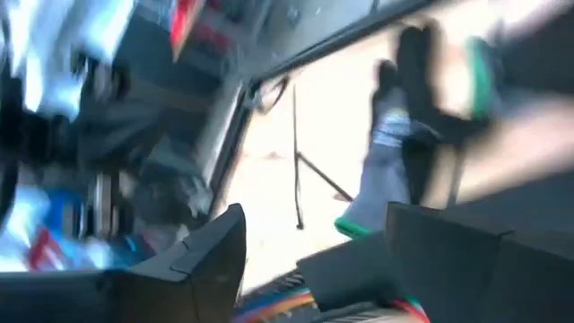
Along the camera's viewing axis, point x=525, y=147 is 0.20 m out.
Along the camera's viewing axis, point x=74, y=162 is 0.25 m out.
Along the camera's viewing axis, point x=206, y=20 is 2.36 m out.
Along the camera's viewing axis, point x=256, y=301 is 0.40 m out.
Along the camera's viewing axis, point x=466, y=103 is 0.24 m out.
